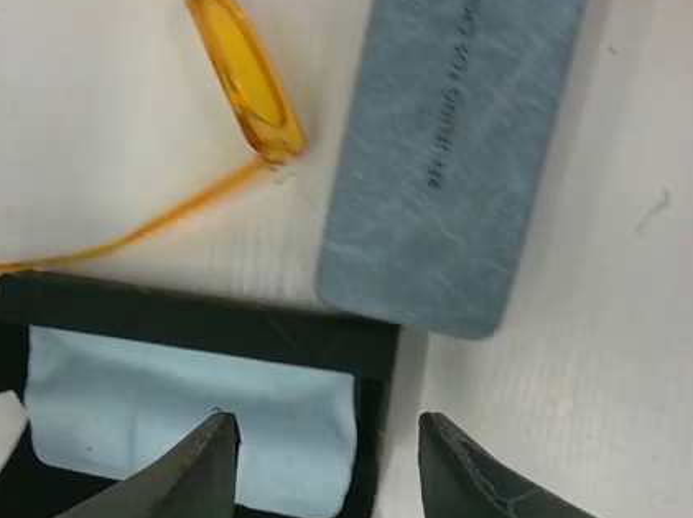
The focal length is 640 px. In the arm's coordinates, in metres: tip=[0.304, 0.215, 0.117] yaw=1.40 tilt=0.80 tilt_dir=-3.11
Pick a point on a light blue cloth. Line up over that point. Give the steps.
Light blue cloth: pixel (111, 403)
Going straight down, the gripper lands at: (373, 377)
Gap right in the image ~ -0.110 m
Gap up in the image ~ -0.016 m
Image right, in the arm's axes = (cos(yaw), sin(yaw)) = (cos(1.40), sin(1.40)) = (0.170, 0.985)
Image up, in the arm's axes = (-sin(yaw), cos(yaw)) = (-0.985, 0.170)
Move = gap right * image right + gap up * image up = -0.110 * (0.170, 0.985) + (-0.016) * (-0.985, 0.170) = (-0.003, -0.111) m
Target = tip + move = (0.304, 0.215) + (-0.003, -0.111) = (0.301, 0.104) m
Length of the move = sqrt((-0.003)**2 + (-0.111)**2) = 0.111 m
Already lined up (within 0.02 m)? 0.111 >= 0.02, so no
